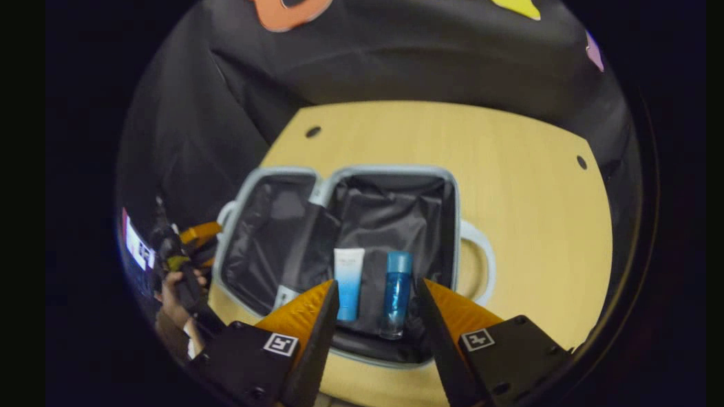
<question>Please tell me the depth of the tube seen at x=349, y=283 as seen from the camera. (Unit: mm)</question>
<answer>320</answer>
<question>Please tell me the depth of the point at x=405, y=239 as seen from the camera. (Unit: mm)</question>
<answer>337</answer>
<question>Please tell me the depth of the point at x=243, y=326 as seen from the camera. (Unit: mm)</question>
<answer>73</answer>
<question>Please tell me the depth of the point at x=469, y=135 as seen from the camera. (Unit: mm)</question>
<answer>434</answer>
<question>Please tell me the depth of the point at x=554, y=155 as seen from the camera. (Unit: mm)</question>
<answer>347</answer>
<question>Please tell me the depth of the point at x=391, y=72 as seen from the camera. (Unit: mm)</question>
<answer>487</answer>
